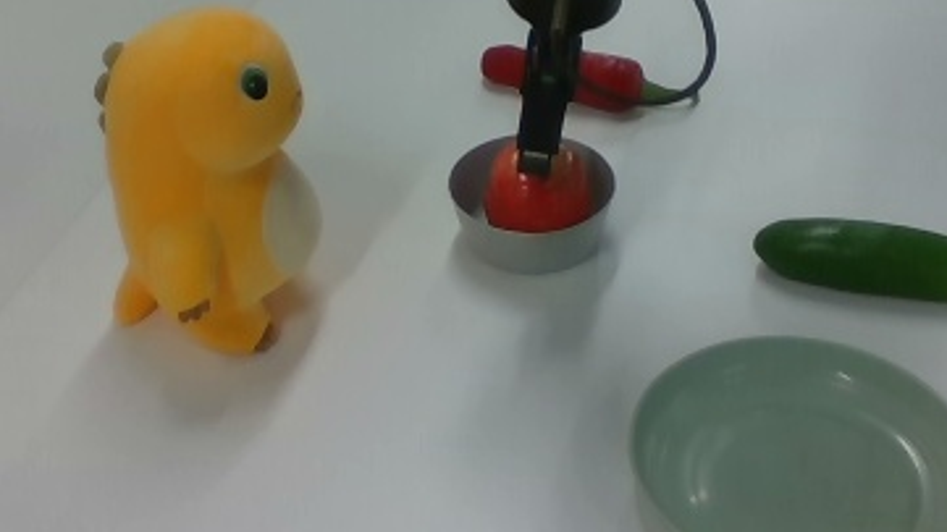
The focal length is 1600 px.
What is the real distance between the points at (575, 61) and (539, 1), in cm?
6.1
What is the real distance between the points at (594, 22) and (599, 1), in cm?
1.7
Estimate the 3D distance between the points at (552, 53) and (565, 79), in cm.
2.8
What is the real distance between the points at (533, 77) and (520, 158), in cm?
9.1
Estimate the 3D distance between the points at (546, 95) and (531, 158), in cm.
7.2
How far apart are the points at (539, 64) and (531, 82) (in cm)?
2.8
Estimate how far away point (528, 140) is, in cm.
100.2
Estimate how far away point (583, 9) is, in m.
0.96
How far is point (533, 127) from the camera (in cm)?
101.1
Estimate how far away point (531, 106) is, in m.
0.98
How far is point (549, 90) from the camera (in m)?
0.97
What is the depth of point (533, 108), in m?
0.98
